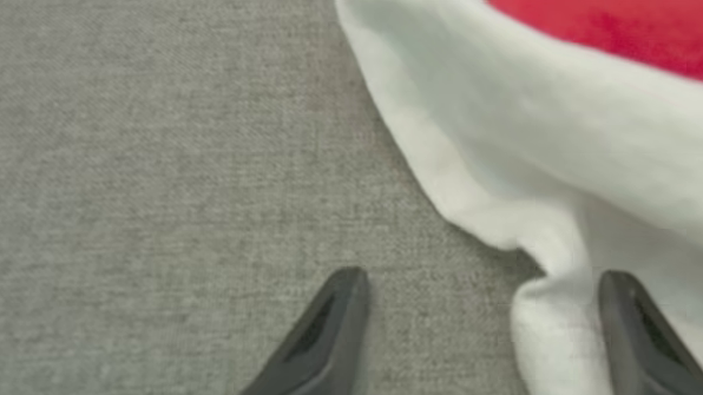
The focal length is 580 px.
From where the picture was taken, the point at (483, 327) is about 94 mm away.
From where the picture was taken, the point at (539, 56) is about 84 mm away.
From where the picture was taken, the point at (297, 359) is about 84 mm away.
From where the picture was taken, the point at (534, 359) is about 85 mm away.
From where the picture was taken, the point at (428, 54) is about 102 mm away.
